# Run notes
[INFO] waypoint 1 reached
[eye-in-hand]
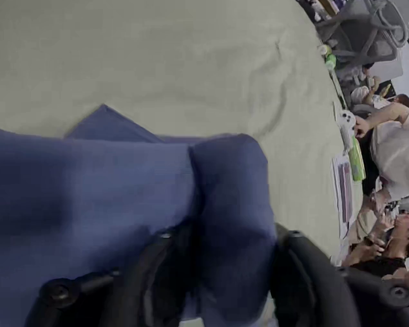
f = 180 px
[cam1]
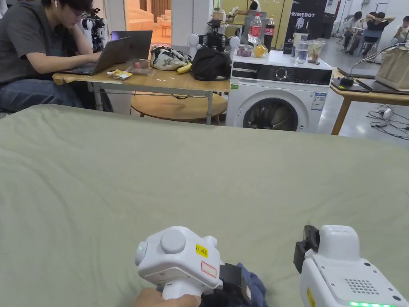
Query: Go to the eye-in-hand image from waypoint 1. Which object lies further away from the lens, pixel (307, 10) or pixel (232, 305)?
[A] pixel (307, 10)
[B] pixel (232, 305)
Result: A
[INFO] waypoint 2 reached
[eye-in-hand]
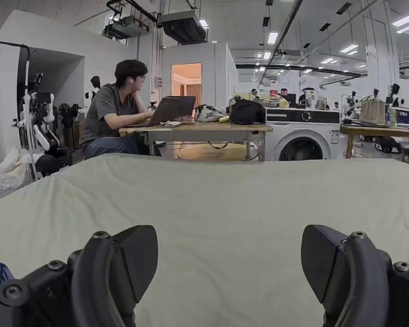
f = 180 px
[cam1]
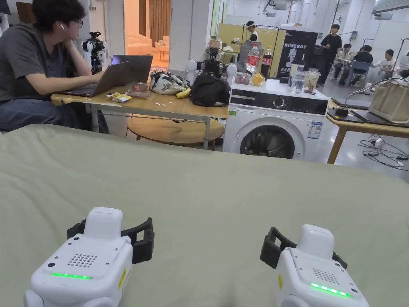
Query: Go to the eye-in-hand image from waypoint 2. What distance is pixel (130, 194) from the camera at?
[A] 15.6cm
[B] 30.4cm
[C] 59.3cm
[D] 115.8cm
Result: C
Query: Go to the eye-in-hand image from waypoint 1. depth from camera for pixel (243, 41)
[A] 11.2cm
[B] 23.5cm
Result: B
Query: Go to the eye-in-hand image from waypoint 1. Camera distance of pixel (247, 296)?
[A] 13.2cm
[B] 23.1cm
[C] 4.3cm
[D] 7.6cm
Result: D
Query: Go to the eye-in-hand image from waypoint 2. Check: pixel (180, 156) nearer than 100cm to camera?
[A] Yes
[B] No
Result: B
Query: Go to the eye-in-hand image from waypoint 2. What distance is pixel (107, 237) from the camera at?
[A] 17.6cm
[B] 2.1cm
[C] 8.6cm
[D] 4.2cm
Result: C
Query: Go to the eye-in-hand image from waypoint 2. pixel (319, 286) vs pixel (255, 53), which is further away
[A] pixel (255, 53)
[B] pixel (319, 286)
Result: A
